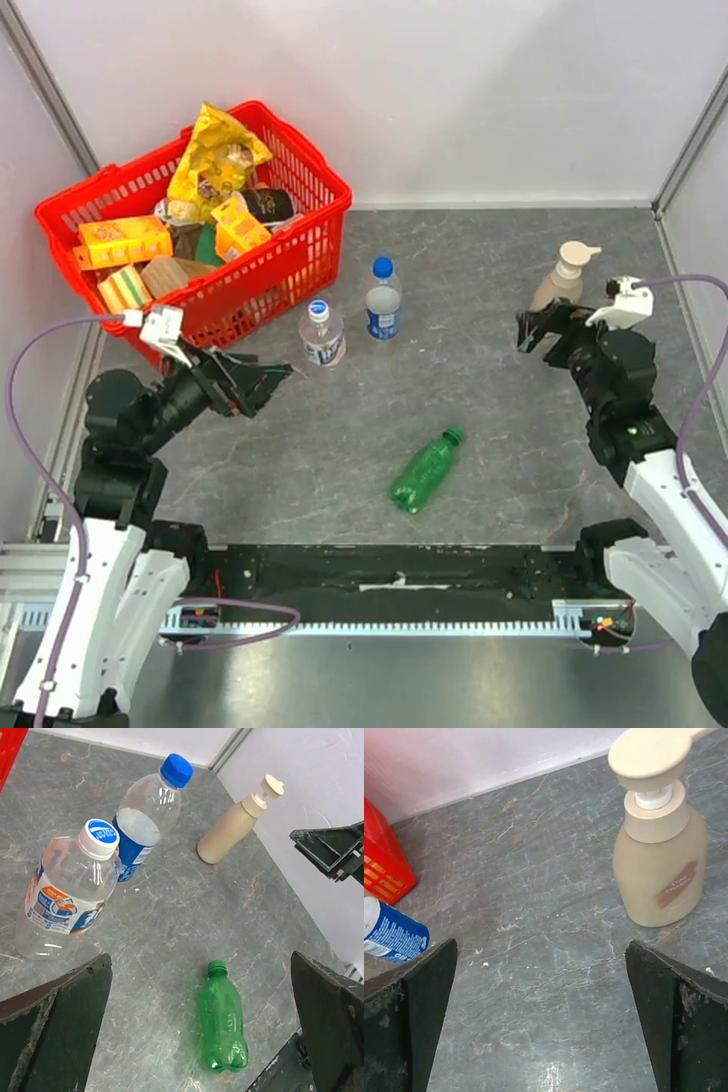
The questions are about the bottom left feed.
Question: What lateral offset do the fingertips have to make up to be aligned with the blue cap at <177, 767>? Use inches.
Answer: left 0.9

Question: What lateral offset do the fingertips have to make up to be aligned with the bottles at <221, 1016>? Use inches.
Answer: right 1.1

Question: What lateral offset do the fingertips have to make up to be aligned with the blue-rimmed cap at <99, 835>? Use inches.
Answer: left 3.2

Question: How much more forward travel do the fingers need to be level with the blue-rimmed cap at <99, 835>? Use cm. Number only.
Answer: 12.9

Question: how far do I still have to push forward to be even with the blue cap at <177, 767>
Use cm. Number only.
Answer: 22.6

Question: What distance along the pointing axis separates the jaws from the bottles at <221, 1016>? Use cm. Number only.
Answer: 9.1

